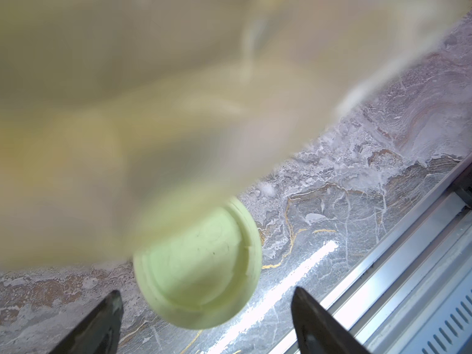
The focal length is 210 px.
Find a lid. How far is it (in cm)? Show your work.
Location: (196, 272)
Opposite edges: (149, 305), (260, 241)
Apparent span = √((260 − 149)² + (305 − 241)²) = 128 px
Real span ≈ 7.6 cm
Depth = focal length × real span / apparent span = 210 × 7.6 / 128 = 12.5 cm
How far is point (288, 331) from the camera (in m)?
0.237
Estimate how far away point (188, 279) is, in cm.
13.0
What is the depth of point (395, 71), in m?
0.352
